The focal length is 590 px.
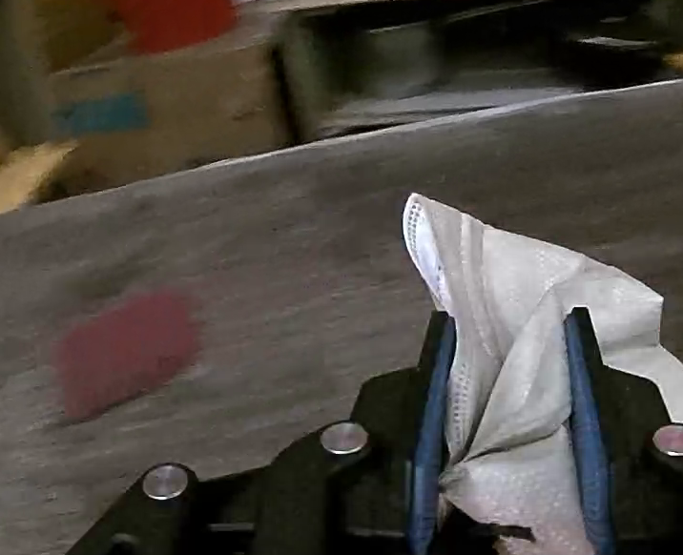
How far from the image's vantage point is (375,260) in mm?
345

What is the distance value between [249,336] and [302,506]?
0.820 ft

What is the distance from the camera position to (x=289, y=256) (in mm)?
361

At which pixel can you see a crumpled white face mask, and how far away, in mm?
[516,340], 115 mm

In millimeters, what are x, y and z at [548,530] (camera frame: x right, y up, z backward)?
(33, -45, -92)

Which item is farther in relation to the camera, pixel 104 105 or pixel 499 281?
pixel 104 105

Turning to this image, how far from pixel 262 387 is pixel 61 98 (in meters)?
0.67

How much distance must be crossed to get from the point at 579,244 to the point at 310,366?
16.4cm

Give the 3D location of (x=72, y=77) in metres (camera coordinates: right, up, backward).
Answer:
(-0.399, 0.256, -0.744)

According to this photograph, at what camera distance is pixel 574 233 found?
0.32 meters

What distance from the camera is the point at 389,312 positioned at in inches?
12.17

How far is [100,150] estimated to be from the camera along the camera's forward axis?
78.6 cm

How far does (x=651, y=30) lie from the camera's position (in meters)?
0.72

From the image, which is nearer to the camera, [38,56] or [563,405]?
[563,405]

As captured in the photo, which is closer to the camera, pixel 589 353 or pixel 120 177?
pixel 589 353

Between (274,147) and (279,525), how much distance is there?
0.68 meters

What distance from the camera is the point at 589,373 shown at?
0.297ft

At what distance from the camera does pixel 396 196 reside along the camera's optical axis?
0.39 m
